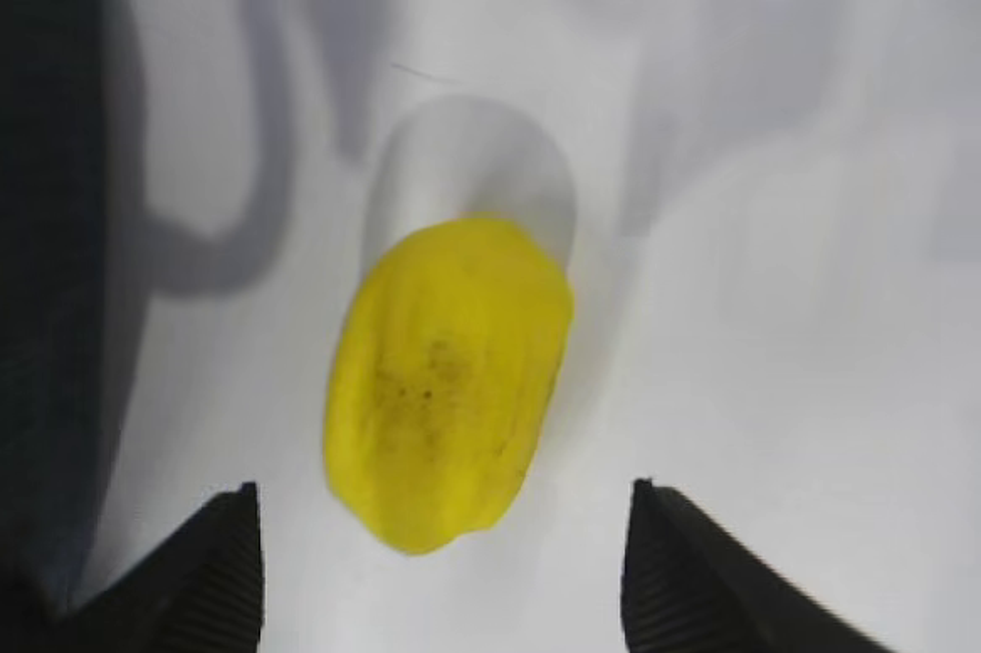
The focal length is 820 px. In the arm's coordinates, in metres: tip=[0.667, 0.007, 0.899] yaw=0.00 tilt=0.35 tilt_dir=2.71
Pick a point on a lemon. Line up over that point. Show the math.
Lemon: at (447, 405)
Going straight down, the gripper lands at: (472, 492)
Error right in the image ≈ -0.004 m
Error up in the image ≈ 0.016 m
Image right, in the arm's axes = (cos(yaw), sin(yaw)) = (cos(0.00), sin(0.00)) = (1.000, 0.000)
Image up, in the arm's axes = (-sin(yaw), cos(yaw)) = (0.000, 1.000)
Move = error right * image right + error up * image up = -0.004 * (1.000, 0.000) + 0.016 * (0.000, 1.000) = (-0.004, 0.016) m
Goal = tip + move = (0.667, 0.007) + (-0.004, 0.016) = (0.663, 0.023) m
Distance to move = sqrt((-0.004)^2 + 0.016^2) = 0.016 m
Lined up before the move (within 0.02 m)? 0.016 < 0.02, so yes
